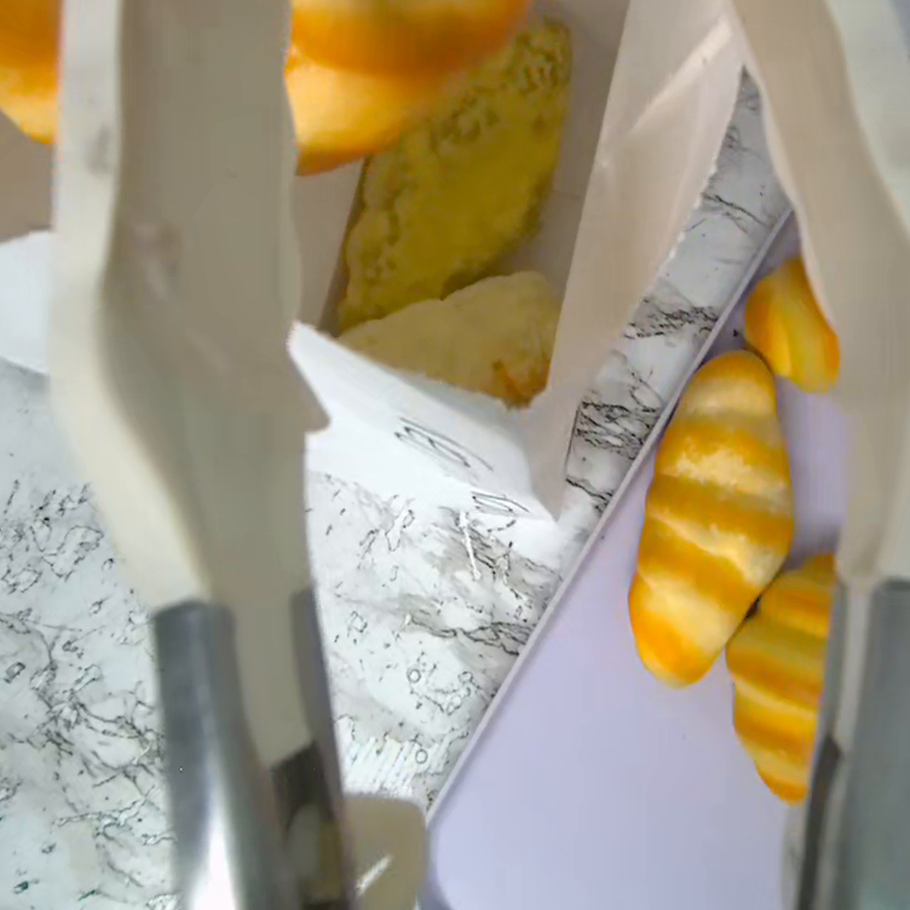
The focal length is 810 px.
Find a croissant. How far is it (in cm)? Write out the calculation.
Position in the image: (719, 513)
Edges: (646, 506), (792, 533)
Size in pixels = √((792 − 646)² + (533 − 506)²) = 148 px
Physical size ≈ 5.9 cm
Distance from the camera = focal length × physical size ÷ size in pixels = 810 × 5.9 ÷ 148 = 32.3 cm
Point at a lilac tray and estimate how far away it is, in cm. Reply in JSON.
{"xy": [598, 902], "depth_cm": 33.1}
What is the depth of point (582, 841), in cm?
33.6
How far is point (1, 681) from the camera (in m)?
0.35
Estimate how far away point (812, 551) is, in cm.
35.7
